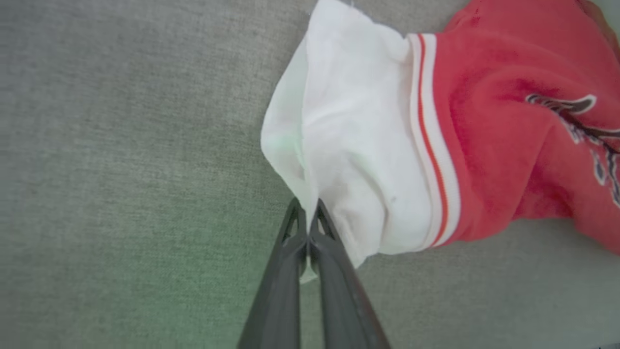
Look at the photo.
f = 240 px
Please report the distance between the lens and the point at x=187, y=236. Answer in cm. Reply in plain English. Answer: Roughly 10.5 cm from the viewpoint.
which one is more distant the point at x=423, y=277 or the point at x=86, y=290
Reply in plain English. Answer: The point at x=423, y=277, I'd say.
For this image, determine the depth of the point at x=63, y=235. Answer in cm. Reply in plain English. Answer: I'd estimate 9.3 cm.
